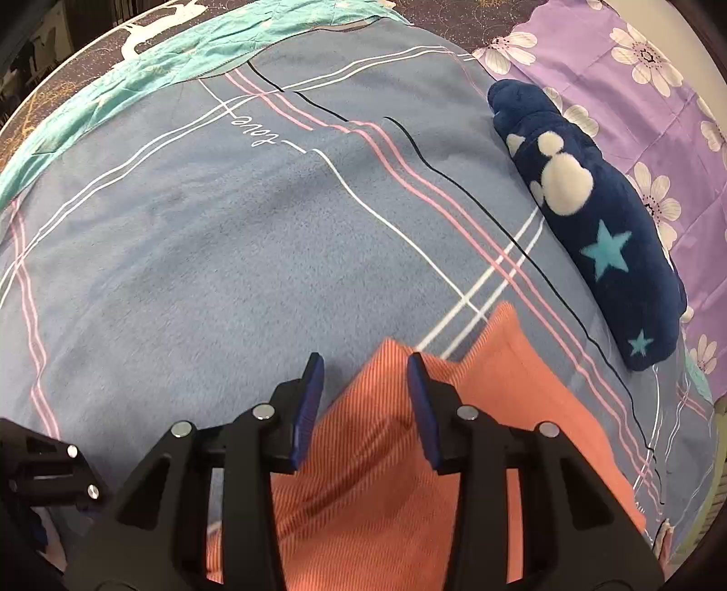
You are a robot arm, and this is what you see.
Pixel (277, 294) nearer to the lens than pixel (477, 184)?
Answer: Yes
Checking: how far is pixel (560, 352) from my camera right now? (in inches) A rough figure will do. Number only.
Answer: 6
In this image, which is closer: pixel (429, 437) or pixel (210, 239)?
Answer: pixel (429, 437)
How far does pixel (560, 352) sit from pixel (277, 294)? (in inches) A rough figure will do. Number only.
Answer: 8
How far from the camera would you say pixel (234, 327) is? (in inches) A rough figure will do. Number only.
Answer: 5
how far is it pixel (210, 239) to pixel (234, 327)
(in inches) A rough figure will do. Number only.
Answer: 2
